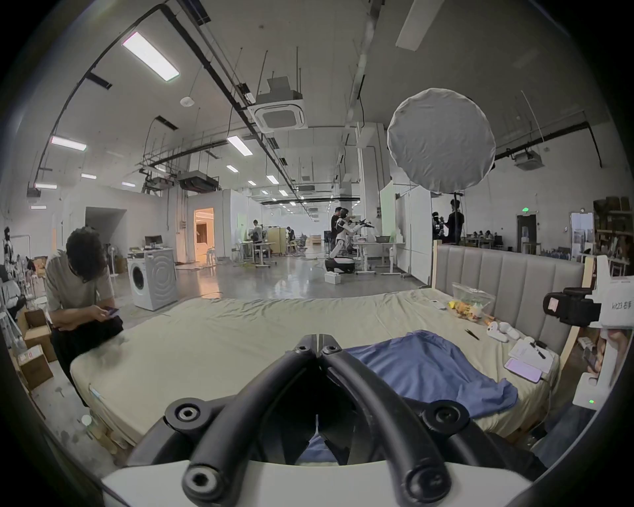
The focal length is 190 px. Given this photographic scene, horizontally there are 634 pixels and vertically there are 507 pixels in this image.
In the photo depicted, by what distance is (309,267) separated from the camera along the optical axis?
543.5 cm

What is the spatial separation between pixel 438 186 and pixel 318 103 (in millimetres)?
5557

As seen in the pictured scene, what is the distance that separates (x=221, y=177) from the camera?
7046 mm

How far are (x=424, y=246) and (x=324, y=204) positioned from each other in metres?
5.202

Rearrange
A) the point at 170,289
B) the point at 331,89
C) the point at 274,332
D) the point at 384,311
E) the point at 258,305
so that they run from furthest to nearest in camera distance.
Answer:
1. the point at 331,89
2. the point at 170,289
3. the point at 258,305
4. the point at 384,311
5. the point at 274,332

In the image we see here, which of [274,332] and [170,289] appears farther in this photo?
[170,289]

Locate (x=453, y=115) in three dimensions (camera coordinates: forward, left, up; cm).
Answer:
(79.1, -90.2, 92.4)

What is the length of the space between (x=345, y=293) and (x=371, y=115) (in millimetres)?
5950

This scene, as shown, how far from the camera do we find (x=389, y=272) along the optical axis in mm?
4145

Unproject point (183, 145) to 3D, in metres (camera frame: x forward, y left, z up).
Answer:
(5.441, 5.397, 4.405)

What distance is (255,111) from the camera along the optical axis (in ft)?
8.736

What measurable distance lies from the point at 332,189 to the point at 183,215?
6.488 meters

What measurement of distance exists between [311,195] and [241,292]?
18.784 ft

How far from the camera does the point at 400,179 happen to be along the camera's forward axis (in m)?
6.052

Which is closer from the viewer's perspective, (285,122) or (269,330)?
(269,330)

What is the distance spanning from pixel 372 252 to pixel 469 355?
18.378 ft

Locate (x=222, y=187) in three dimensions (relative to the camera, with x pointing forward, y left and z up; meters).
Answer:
(7.201, 4.135, 2.929)

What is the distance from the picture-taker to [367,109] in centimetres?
478.8

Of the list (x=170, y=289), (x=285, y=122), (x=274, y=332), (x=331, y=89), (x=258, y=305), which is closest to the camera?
(x=274, y=332)

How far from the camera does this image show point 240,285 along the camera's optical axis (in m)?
3.681

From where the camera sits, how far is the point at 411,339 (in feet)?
2.020

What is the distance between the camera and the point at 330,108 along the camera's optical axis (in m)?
4.971

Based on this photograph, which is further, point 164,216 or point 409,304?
point 164,216
